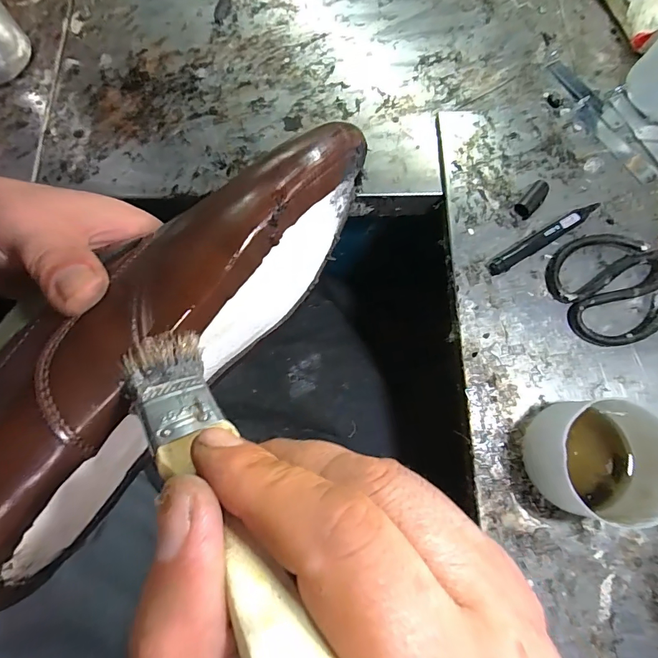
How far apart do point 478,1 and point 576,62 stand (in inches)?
5.47

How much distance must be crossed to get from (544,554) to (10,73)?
2.363 ft

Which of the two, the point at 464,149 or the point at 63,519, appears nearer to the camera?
the point at 63,519

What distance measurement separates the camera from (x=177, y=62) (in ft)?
1.50

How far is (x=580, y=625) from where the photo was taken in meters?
0.32

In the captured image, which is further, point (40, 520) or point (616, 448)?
point (616, 448)

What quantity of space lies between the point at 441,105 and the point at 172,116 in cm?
29.6

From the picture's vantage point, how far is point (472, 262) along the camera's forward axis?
394 mm

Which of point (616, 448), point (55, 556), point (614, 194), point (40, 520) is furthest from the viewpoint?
point (614, 194)

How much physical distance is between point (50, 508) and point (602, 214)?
49.0 centimetres

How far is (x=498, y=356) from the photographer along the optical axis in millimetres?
373

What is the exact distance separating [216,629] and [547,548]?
348 mm

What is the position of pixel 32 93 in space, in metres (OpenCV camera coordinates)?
(-0.331, -0.263, 0.449)

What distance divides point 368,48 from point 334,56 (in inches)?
1.66

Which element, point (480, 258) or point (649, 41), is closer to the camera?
point (480, 258)

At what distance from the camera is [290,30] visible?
0.47m

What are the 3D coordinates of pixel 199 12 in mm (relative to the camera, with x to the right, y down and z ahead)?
(-153, -375, 477)

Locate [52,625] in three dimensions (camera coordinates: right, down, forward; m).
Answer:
(-0.160, 0.171, 0.233)

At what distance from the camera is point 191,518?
0.09m

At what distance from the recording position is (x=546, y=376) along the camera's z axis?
0.37 m

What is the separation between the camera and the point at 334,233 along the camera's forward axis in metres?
0.22

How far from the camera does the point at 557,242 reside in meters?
0.40

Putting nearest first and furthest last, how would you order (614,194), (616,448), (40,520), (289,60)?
(40,520) → (616,448) → (614,194) → (289,60)
